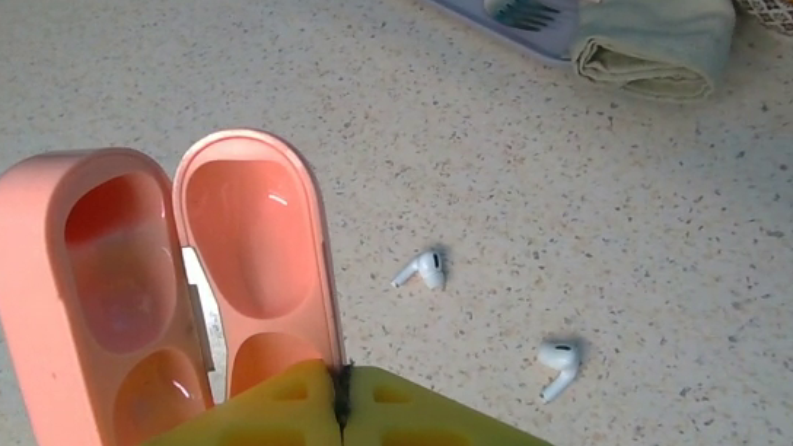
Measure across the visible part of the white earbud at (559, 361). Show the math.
Real size: about 2.8 cm
Endpoints: (559, 341), (559, 394)
Apparent size = 394 - 341 = 53 px
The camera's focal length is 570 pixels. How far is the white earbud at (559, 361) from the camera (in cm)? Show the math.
Distance = focal length * real size / apparent size = 570 * 2.8 / 53 = 30.1 cm
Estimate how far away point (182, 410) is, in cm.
9.2
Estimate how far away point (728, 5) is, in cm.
30.5
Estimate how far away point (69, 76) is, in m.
0.51
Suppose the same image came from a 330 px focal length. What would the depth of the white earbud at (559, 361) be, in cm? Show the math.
Distance = focal length * real size / apparent size = 330 * 2.8 / 53 = 17.4 cm
